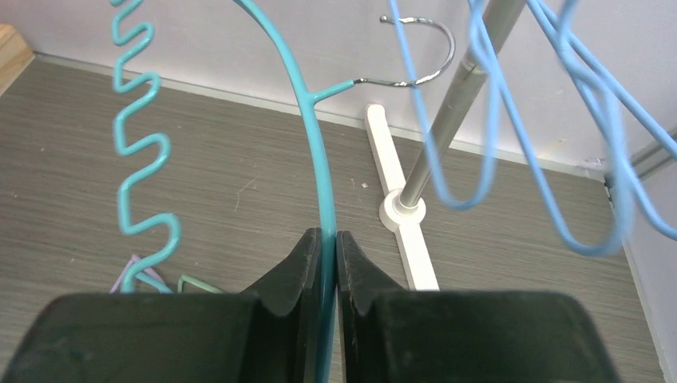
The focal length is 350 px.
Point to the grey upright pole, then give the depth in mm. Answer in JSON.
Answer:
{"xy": [449, 120], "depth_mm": 302}

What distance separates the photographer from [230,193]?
46.0cm

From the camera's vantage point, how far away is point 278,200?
0.465 metres

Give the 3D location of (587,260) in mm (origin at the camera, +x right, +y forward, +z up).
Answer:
(359, 485, -92)

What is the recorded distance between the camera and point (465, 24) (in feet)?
1.408

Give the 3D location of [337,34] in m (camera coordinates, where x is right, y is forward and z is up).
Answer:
(0.004, 0.462, 0.216)

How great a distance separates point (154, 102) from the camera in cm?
52.3

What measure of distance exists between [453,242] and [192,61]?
47.0cm

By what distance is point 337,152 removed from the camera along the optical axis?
0.520 meters

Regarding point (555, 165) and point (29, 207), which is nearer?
point (29, 207)

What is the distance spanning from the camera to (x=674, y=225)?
0.488 metres

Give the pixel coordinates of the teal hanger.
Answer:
(321,159)

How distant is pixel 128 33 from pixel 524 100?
1.895 ft

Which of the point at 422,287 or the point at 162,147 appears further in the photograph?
the point at 162,147

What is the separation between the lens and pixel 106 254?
1.307ft

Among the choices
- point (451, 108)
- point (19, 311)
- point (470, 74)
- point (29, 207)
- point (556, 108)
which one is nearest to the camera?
point (470, 74)

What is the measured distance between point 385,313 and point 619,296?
587 mm

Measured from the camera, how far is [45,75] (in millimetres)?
520

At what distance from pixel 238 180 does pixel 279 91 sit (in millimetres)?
172
